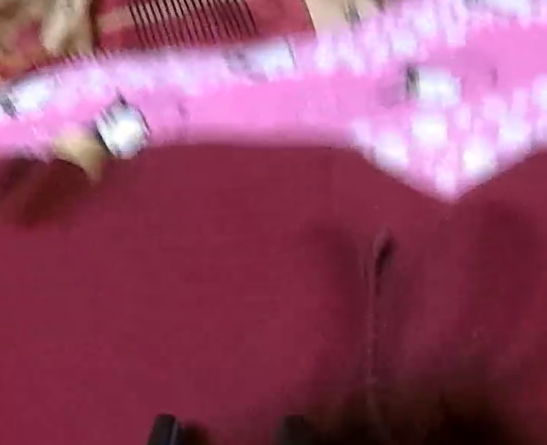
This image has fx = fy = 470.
Compare the depth of the surface at 458,173 and the surface at 273,81. Which is farther?
=> surface at 273,81
Compare the depth of the surface at 348,188 and the surface at 275,53. Which is farther?
=> surface at 275,53
Compare the depth of the surface at 26,157 and the surface at 146,101. Which is farther?
=> surface at 146,101
How far from the camera would you say the surface at 4,318 is, in cm? Number only.
=> 14.9
How far is it from the surface at 458,173 over to the surface at 348,188, in cm? Number only.
=> 5.6
What distance is there between the surface at 4,318 and the surface at 26,157, in cm? Number only.
=> 12.7
how far the surface at 275,53 from the surface at 273,81
Give it in cm. Number only.
=> 4.6
